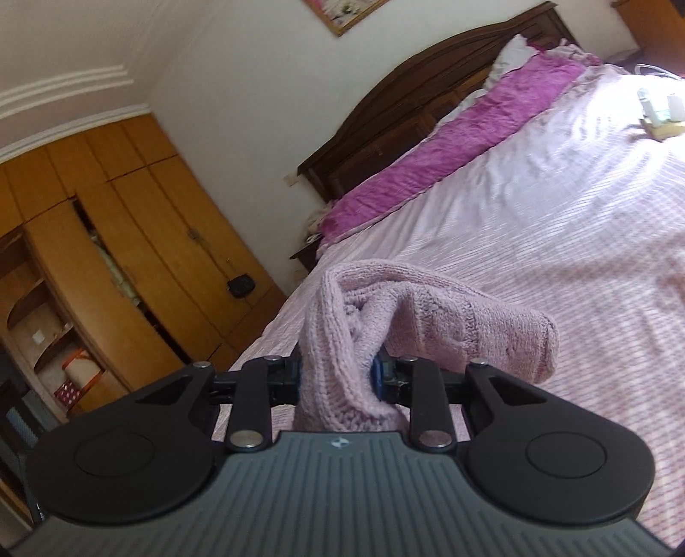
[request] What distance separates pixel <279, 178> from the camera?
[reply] 2.42 m
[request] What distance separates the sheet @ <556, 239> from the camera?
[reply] 0.37 m
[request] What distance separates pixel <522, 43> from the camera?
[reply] 1.27 m
